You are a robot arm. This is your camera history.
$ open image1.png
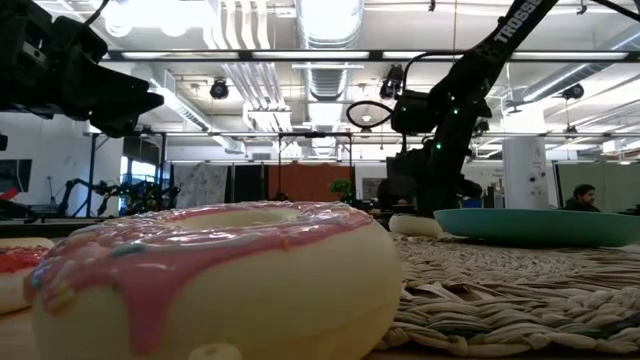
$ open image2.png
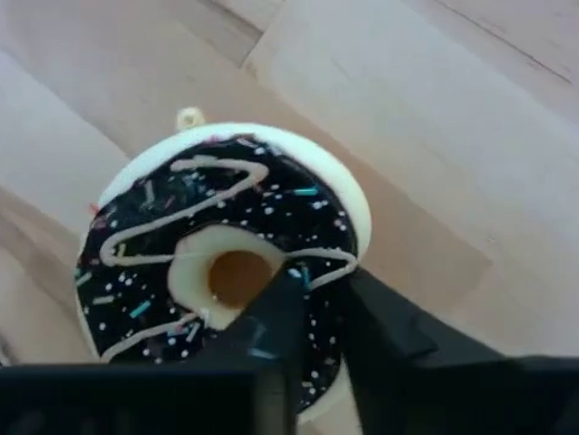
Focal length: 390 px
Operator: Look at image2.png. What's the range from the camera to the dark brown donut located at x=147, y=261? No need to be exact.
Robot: 0.10 meters
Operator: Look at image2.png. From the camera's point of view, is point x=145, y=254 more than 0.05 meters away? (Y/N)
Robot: Y
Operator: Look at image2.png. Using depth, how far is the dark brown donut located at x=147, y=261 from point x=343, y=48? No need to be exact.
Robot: 0.08 meters
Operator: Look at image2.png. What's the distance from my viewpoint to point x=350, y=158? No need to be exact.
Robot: 0.11 meters
